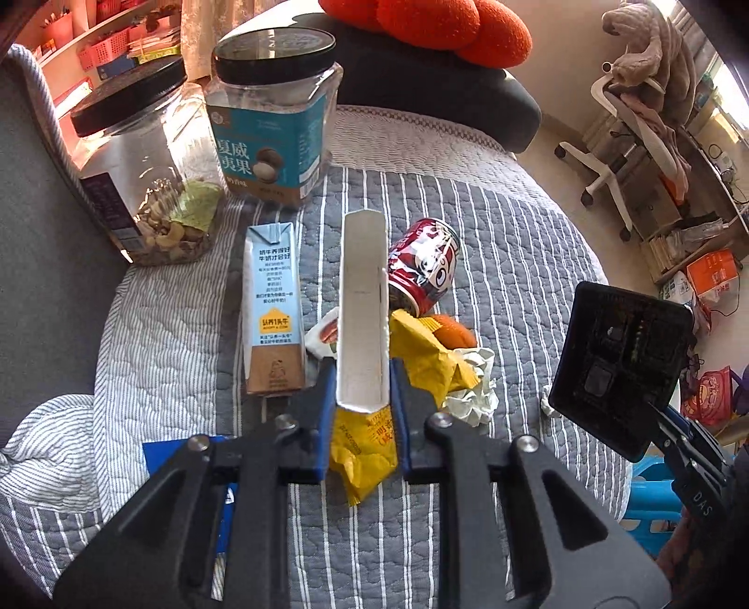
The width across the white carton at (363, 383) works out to 2.0 cm.
